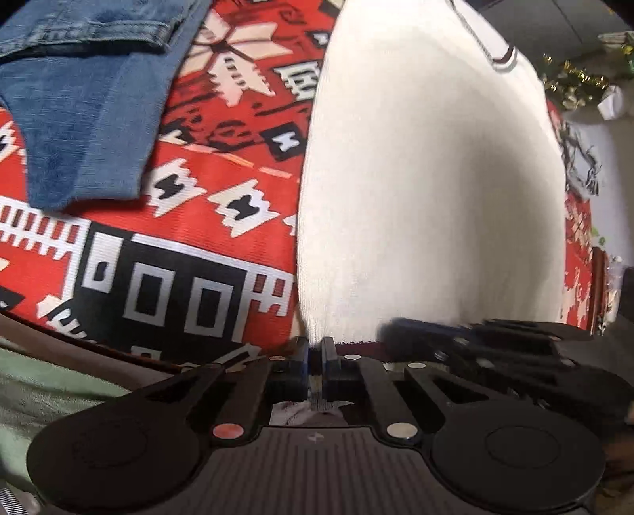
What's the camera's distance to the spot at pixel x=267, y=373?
9.5 cm
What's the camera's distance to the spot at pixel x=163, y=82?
11.4 cm
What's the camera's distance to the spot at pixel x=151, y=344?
13.4 cm
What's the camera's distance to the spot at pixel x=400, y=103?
19.2 cm
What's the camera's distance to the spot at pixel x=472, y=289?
22.2 cm
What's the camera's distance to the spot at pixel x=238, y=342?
15.4 cm
